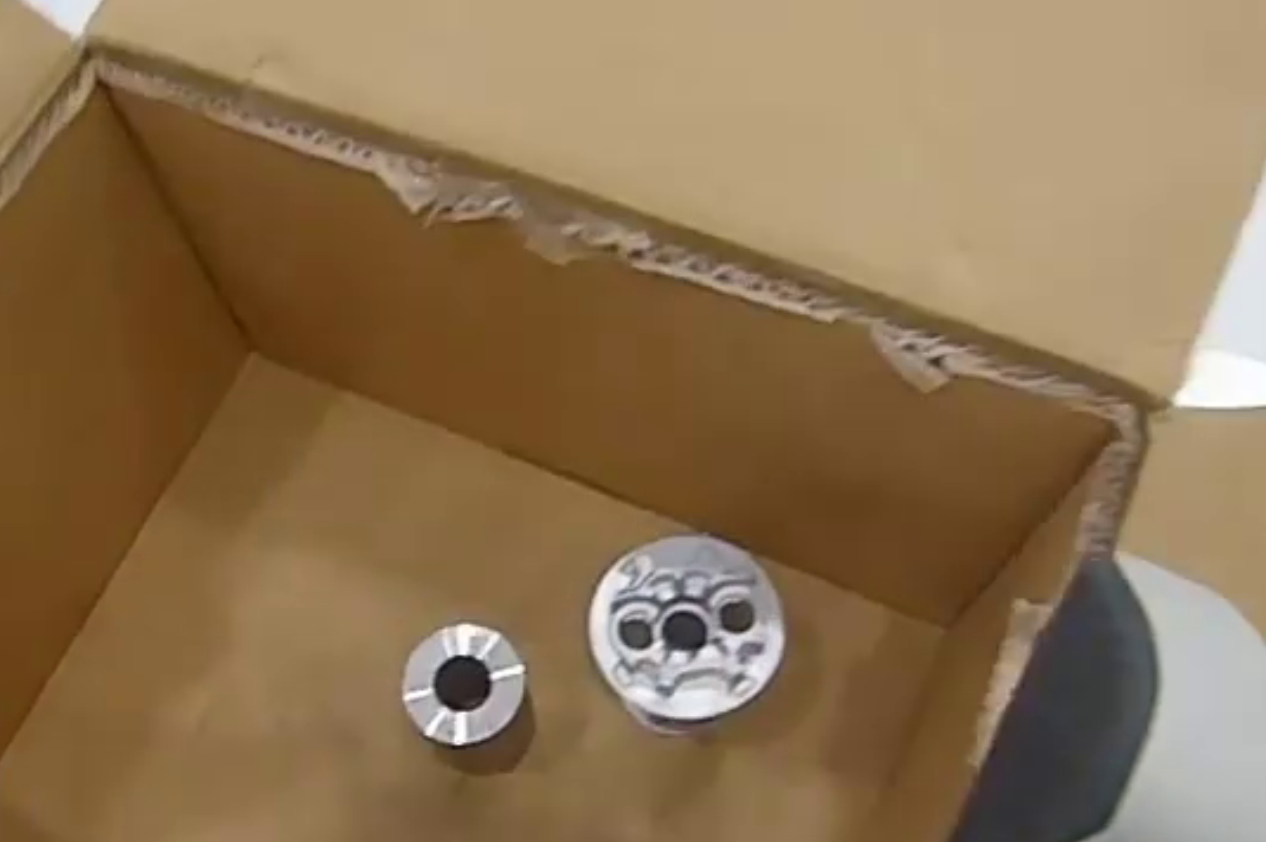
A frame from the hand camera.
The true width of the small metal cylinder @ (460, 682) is 38 millimetres.
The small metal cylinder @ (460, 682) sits 361 millimetres from the camera.
